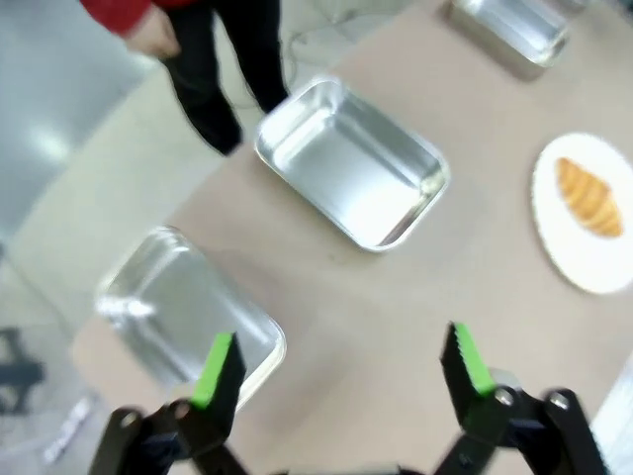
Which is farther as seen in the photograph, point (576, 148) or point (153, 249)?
point (576, 148)

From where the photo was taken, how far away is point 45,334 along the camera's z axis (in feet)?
4.088

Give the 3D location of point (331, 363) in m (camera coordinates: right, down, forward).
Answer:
(0.016, 0.127, 0.365)

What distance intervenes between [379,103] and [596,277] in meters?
0.362

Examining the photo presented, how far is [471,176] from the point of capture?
40.2 centimetres

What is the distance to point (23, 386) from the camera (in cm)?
108.4

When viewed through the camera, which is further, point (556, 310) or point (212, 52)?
point (212, 52)

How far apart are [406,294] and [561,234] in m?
0.216

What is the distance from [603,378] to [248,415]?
46.1cm

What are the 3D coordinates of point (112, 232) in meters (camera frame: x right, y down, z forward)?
(-0.854, -0.045, 1.336)

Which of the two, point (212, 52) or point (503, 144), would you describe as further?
point (212, 52)

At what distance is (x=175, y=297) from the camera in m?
0.381

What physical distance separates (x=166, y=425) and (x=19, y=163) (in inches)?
83.18

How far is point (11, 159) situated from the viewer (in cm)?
143.5

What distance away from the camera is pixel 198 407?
93 mm

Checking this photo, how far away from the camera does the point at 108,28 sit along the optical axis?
1.499 feet

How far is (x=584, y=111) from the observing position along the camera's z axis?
42.0 cm

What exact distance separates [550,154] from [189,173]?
50.67 inches

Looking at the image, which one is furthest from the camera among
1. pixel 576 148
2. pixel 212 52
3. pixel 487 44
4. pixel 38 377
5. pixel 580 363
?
pixel 38 377

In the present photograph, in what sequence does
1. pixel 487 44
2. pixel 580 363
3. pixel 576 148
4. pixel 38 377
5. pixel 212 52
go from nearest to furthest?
pixel 580 363 < pixel 576 148 < pixel 487 44 < pixel 212 52 < pixel 38 377

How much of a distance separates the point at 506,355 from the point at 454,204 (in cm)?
18.8

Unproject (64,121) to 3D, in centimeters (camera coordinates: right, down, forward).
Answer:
(-130.3, -62.9, 146.1)

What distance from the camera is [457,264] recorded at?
382mm
